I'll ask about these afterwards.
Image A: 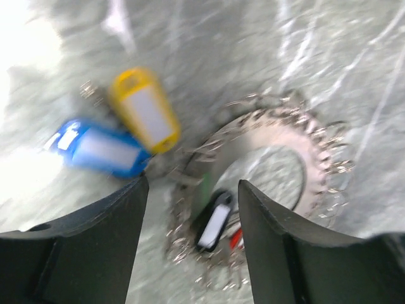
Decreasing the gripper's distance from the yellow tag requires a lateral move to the left.
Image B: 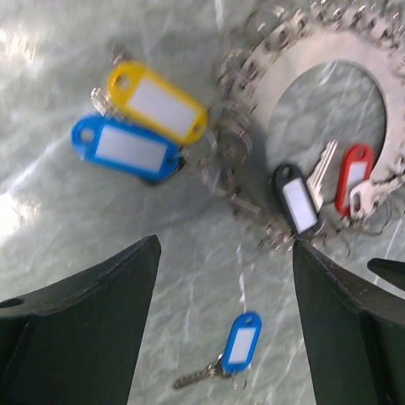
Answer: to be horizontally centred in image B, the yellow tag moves right.
